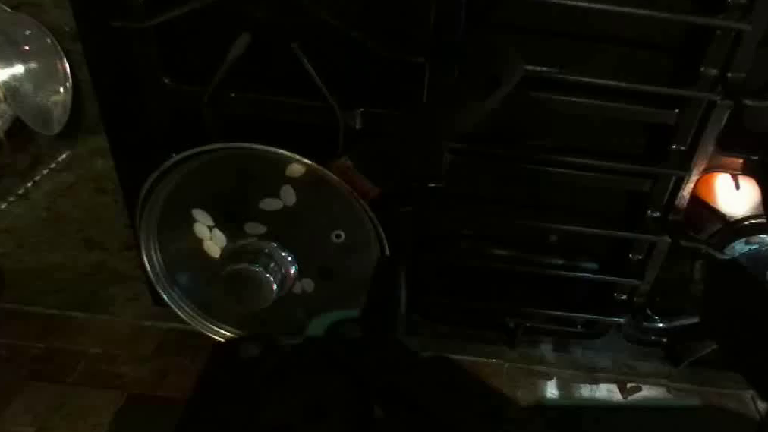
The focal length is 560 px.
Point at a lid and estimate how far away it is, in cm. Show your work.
Position in the image: (298, 235)
Edges: (139, 246), (381, 233)
Apparent size = √((381 - 139)² + (246 - 233)²) = 242 px
Actual size ≈ 19.5 cm
Distance = focal length · actual size / apparent size = 560 · 19.5 / 242 = 45.1 cm
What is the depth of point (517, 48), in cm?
41.0
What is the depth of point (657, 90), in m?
0.416
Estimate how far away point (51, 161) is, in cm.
52.9
